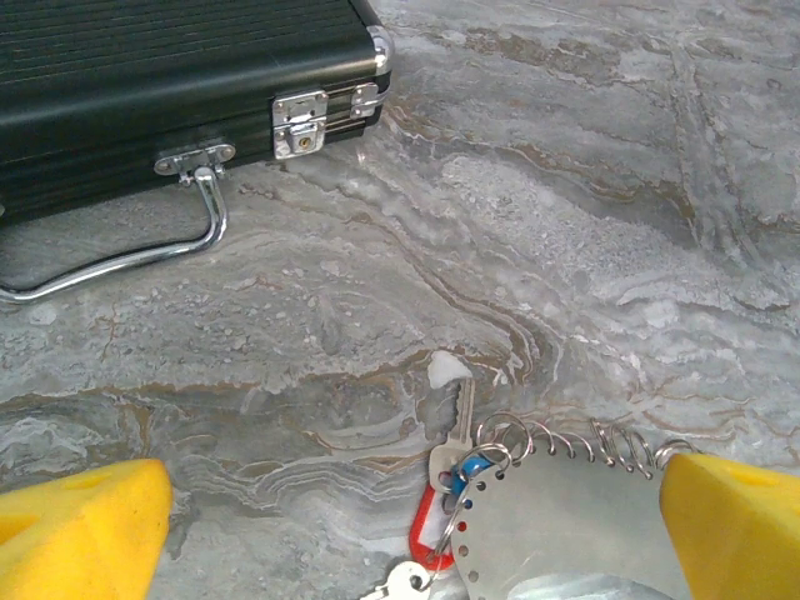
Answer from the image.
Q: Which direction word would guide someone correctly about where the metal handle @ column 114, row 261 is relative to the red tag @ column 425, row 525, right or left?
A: Left
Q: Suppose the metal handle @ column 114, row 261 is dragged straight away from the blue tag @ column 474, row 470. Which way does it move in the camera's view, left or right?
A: Left
